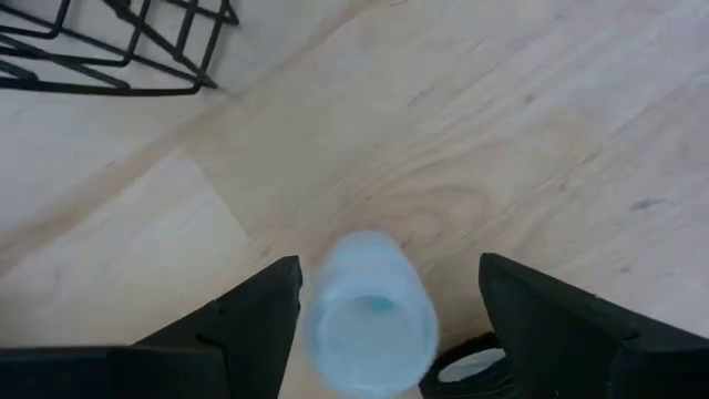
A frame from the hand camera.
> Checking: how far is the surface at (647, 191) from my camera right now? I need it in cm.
14.0 cm.
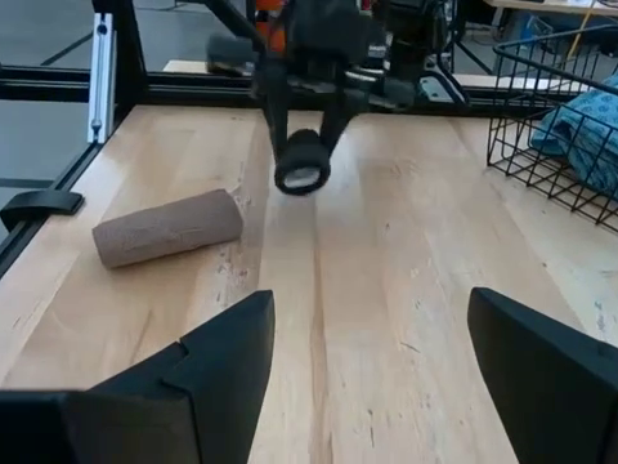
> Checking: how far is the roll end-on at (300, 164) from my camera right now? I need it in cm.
35.7 cm.
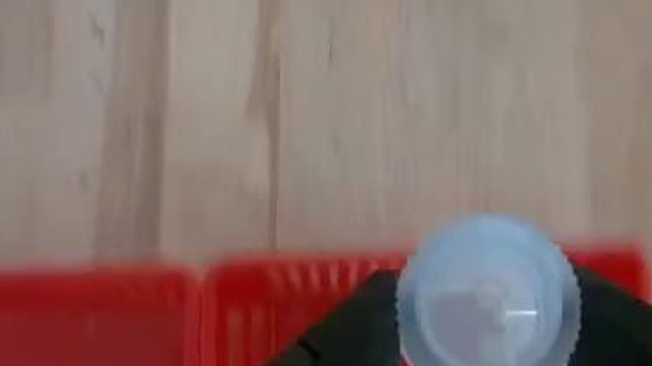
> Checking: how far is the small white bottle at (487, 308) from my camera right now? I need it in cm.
8.6 cm.
